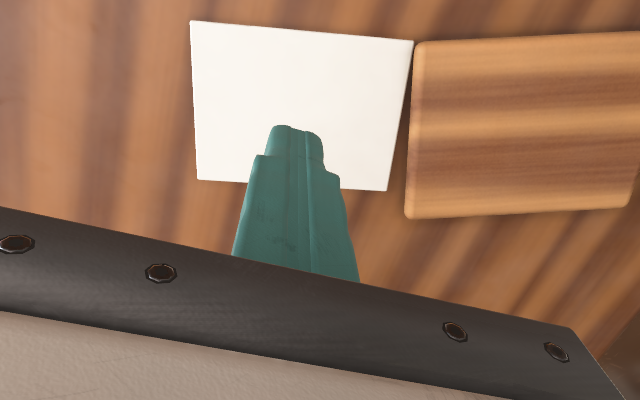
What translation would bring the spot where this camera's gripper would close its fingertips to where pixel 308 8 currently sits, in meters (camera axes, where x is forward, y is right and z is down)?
(0.060, 0.006, -0.089)

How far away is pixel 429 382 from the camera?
0.215 feet

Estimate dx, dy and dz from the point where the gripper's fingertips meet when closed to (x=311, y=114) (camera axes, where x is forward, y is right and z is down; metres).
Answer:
(0.086, 0.007, -0.034)

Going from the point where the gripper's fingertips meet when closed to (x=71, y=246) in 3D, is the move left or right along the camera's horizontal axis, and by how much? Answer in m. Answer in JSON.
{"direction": "left", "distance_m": 0.025}

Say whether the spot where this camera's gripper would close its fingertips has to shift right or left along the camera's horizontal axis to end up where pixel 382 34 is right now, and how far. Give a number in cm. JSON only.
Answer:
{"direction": "right", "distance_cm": 4.9}

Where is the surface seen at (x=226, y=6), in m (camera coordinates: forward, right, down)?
(0.242, -0.053, -0.109)

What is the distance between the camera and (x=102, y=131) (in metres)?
0.273

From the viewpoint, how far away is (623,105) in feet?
0.876

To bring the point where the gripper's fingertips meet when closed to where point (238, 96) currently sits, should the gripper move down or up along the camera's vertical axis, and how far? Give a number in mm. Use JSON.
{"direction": "up", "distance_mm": 44}

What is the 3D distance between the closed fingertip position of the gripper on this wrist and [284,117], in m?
0.093

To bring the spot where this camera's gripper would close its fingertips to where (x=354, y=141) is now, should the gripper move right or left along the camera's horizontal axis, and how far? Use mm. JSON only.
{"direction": "right", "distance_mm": 35}

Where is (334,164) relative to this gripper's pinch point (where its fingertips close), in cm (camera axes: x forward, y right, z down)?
(10.3, 2.2, -0.4)

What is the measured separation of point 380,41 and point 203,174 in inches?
5.53

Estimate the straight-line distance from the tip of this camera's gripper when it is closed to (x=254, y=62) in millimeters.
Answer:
97

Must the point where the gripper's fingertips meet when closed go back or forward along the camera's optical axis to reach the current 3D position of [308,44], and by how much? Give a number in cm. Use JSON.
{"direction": "forward", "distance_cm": 6.6}

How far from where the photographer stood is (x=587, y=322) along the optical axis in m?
0.372

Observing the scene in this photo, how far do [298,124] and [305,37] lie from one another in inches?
2.06

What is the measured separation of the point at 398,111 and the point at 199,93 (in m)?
0.124

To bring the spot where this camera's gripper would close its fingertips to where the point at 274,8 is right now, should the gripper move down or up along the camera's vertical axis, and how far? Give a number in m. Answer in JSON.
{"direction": "up", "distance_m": 0.089}

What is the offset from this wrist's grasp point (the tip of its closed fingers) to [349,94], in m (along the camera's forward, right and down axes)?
(0.081, 0.031, -0.046)
